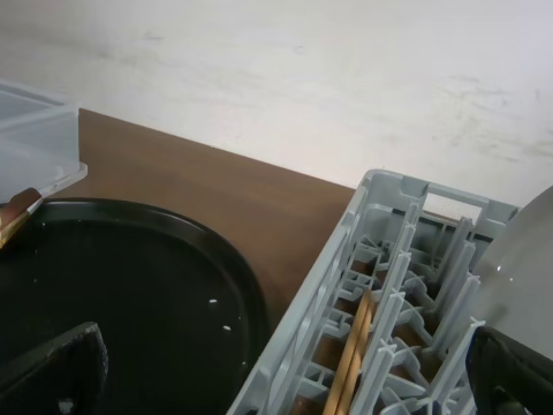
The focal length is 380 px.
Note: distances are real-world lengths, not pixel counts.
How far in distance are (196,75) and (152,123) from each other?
150 millimetres

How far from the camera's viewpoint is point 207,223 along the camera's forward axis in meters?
0.478

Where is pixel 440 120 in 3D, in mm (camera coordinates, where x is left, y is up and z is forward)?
(-242, 128, 546)

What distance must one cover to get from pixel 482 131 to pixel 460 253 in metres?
0.237

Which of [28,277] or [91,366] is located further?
[28,277]

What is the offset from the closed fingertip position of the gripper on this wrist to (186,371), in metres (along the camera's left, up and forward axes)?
(0.069, -0.090, 0.188)

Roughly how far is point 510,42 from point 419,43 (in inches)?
4.43

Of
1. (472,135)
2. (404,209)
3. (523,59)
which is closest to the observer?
(404,209)

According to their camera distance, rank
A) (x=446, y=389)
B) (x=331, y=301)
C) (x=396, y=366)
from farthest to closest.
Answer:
(x=331, y=301) > (x=396, y=366) > (x=446, y=389)

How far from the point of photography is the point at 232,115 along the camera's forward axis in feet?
2.224

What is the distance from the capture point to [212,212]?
1.651ft

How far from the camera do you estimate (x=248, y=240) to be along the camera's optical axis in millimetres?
457

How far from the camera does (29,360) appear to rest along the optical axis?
7.1cm

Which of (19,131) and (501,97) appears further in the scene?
(501,97)

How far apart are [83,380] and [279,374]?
4.87 inches

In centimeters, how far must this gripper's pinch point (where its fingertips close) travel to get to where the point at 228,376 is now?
21.5

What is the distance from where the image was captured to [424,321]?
35.0cm

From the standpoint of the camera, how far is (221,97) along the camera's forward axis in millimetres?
672

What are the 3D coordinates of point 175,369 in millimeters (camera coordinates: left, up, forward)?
(76, -123, 283)

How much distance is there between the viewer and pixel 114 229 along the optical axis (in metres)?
0.429

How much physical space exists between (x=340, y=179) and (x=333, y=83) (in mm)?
158

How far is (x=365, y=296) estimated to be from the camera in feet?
1.145

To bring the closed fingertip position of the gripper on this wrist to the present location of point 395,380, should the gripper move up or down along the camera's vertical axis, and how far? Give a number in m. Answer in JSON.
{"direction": "down", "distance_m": 0.096}

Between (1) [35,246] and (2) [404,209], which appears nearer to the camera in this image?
(1) [35,246]

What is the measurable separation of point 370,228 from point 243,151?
330 mm

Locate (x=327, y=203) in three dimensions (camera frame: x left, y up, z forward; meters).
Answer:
(-0.078, 0.006, 0.572)

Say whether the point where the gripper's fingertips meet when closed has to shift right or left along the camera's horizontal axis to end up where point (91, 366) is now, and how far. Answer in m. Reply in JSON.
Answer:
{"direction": "left", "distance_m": 0.045}
